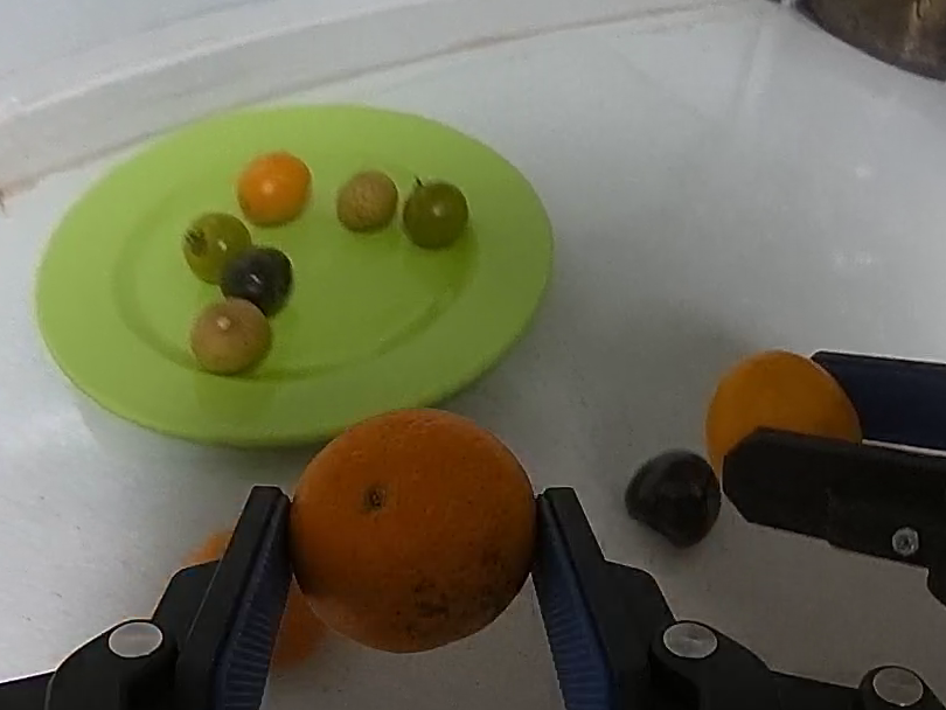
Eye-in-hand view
Q1. In the real world, how wide is the orange at pixel 416,513 in millimetres? Digits only.
A1. 37

Q2. Tell me how far it is between the green plate at pixel 383,324 and the orange at pixel 416,513. Use millimetres. Digits only.
A2. 172

